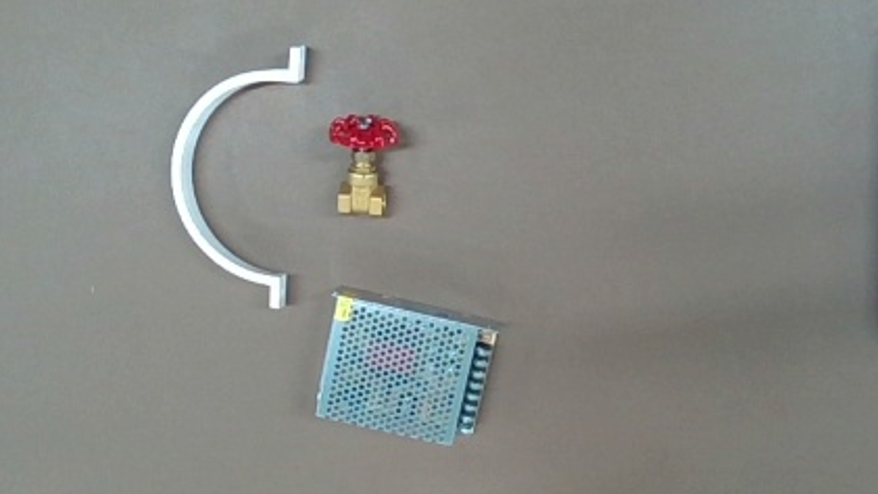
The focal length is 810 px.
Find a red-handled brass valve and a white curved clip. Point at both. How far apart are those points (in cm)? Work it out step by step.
Red-handled brass valve: pixel (361, 132), depth: about 58.7 cm
White curved clip: pixel (186, 142), depth: about 61.2 cm
Difference in the image plane: about 13.6 cm
Depth difference = 61.2 - 58.7 = 2.5 cm
Distance = sqrt(difference in the image plane^2 + depth difference^2) = sqrt(13.6^2 + 2.5^2) = 13.8 cm
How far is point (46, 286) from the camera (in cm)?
65.4
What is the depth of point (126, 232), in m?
0.644
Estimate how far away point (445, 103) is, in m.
0.615
